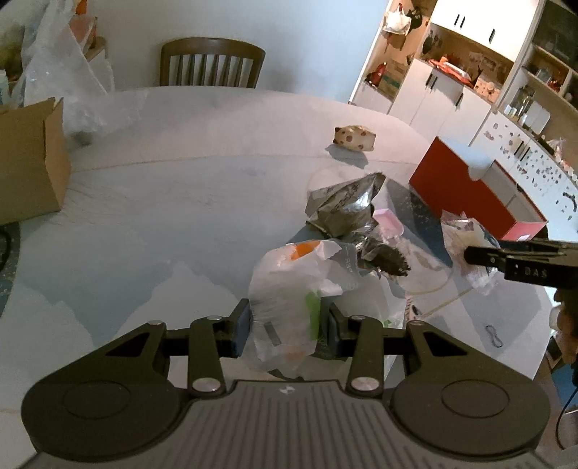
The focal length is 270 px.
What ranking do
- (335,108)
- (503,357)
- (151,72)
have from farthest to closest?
1. (151,72)
2. (335,108)
3. (503,357)

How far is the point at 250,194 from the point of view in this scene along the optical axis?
31.8 centimetres

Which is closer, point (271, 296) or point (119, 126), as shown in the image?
point (271, 296)

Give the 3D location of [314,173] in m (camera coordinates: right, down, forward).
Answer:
(0.038, -0.096, 0.385)

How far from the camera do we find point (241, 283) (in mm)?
238

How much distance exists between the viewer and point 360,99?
2.78 meters

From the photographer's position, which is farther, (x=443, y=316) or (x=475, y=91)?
(x=475, y=91)

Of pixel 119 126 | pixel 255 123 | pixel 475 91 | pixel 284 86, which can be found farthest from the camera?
pixel 475 91

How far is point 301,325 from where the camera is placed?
12.7 cm

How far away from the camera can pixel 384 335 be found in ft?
0.29

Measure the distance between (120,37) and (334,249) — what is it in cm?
117.5

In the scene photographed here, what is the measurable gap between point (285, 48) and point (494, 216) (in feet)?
3.76

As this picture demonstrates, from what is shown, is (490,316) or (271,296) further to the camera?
(490,316)

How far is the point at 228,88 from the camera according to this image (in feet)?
1.76

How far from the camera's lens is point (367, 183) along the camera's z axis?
0.881ft

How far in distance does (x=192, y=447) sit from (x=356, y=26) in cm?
151.1

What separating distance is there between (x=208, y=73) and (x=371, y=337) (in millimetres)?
1246

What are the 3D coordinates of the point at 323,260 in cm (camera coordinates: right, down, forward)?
(1.8, 1.1, 14.2)

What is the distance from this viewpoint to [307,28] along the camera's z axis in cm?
96.0

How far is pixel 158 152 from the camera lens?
32.9 cm

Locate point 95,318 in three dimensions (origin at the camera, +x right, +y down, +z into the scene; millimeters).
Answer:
(-159, 65, 174)

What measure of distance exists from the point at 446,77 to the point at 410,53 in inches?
24.18

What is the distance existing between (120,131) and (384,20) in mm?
3090
